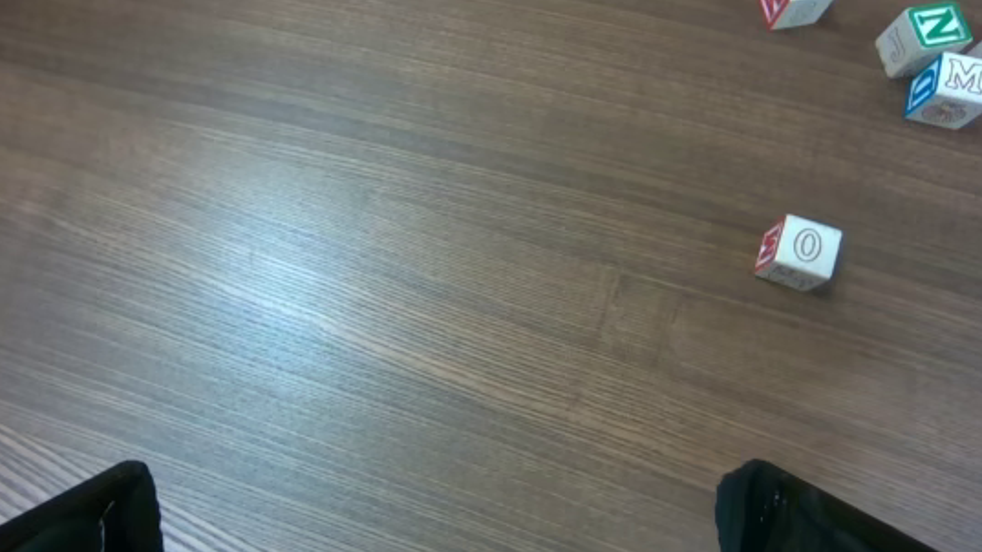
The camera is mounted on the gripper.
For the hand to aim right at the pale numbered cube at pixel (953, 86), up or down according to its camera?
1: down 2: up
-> 2
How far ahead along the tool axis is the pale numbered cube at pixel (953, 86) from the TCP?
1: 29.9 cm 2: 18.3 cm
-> 1
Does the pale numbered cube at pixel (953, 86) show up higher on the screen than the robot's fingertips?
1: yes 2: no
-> 1
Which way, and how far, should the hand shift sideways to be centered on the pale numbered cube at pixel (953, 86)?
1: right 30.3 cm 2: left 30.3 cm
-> 1
